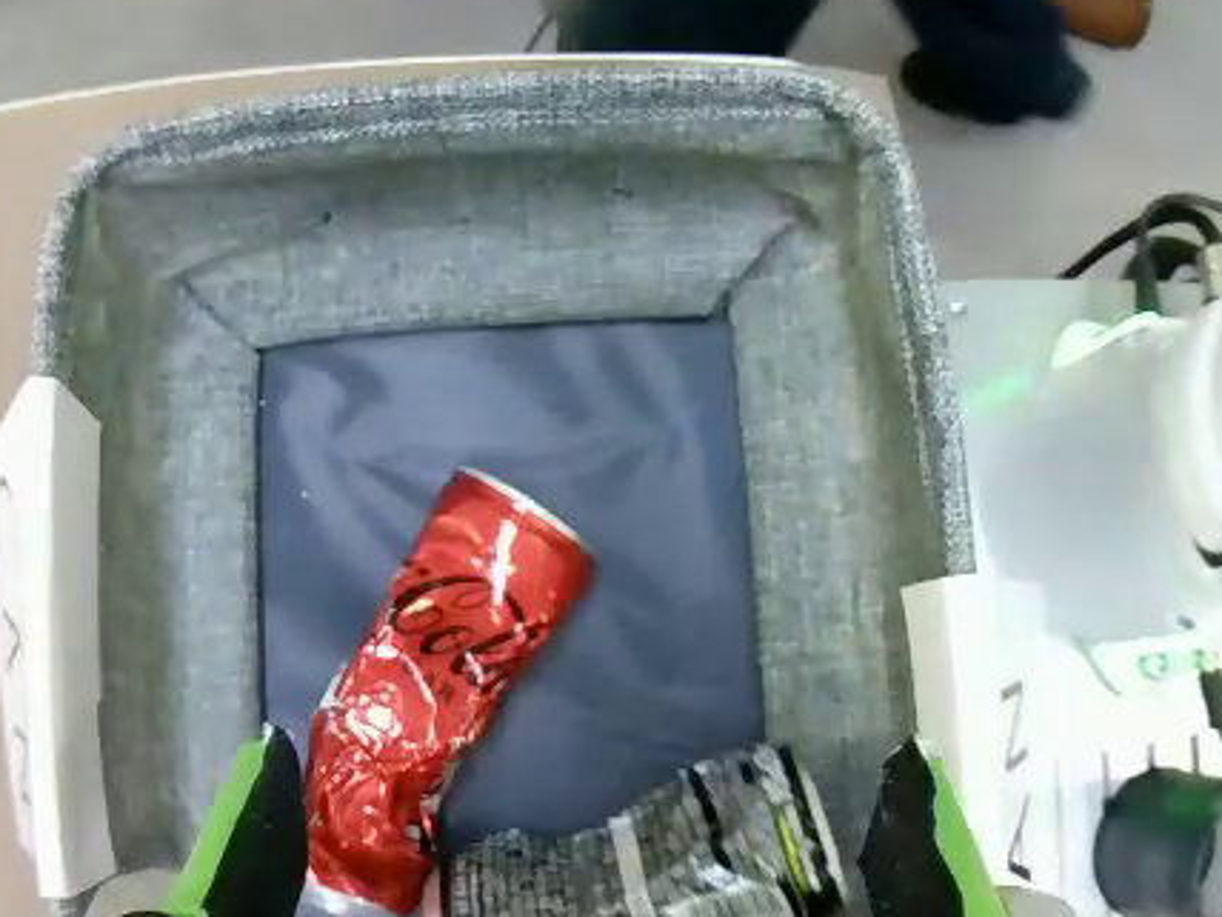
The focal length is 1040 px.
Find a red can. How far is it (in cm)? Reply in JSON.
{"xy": [429, 721], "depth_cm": 27.8}
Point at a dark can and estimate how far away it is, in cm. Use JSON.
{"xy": [643, 881], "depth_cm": 26.1}
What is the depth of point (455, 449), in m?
0.33
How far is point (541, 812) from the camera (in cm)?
31.3
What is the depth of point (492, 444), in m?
0.33
